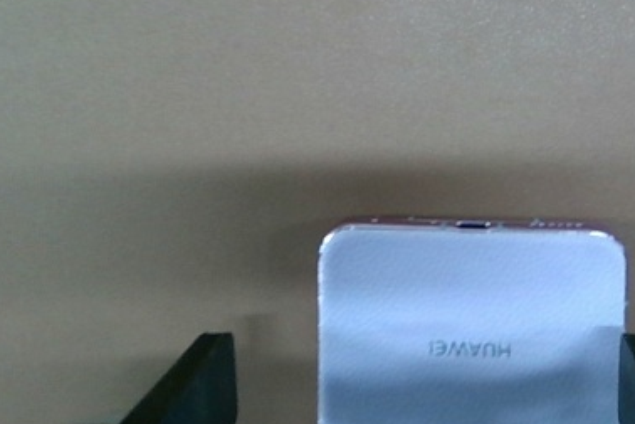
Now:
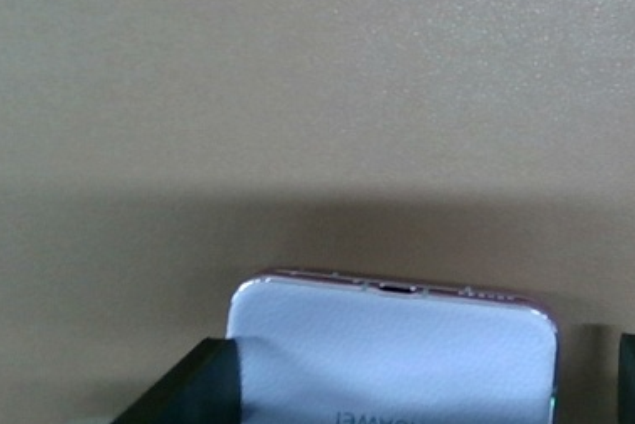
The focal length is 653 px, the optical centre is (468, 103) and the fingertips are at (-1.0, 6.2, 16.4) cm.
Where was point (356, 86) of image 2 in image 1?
[412, 41]
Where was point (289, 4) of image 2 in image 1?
out of view
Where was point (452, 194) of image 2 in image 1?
[511, 135]
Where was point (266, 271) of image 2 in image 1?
[346, 221]
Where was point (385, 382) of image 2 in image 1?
[471, 310]
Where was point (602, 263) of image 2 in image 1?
out of view
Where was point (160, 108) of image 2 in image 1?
[228, 78]
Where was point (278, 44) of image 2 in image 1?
[333, 7]
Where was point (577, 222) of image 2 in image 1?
[629, 152]
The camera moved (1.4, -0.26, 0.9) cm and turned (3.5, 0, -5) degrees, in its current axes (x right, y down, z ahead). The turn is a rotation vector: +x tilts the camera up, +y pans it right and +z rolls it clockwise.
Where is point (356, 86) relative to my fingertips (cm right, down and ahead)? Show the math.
Same point in image 1: (412, 41)
Lens distortion: small
Corrected for the turn = (412, 41) rotated by (-3.5, 0, 5) degrees = (416, 76)
Shift in x = 416 - 356 = 60 px
Pixels from centre = 416 - 468 = -52 px
Depth = (focal length * move right - pixels from centre * move ahead) / shift = (653 * 1.4 - (-52) * 0.9) / 60 = (914.2 - (-46.8)) / 60 = 961 / 60 = 16.0 cm
Right of the camera = (x - centre x) * depth / focal length = (356 - 468) * 16.0 / 653 = -2.7 cm
Down from the camera = (y - centre y) * depth / focal length = (86 - 103) * 16.0 / 653 = -0.4 cm
Offset = (right, down, depth) - fingertips = (-2.7, -0.4, 16.0) - (-1.0, 6.2, 16.4) = (-1.7, -6.6, -0.4) cm
Between the fingers? no
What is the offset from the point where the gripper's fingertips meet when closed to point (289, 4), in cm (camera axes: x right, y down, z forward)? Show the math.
Same point in image 1: out of view, so can't triangulate
Depth ~ 16.0 cm
Right of the camera = (x - centre x) * depth / focal length = (289 - 468) * 16.0 / 653 = -4.4 cm
Down from the camera = (y - centre y) * depth / focal length = (4 - 103) * 16.0 / 653 = -2.4 cm
Offset = (right, down, depth) - fingertips = (-4.4, -2.4, 16.0) - (-1.0, 6.2, 16.4) = (-3.4, -8.6, -0.4) cm
Between the fingers? no
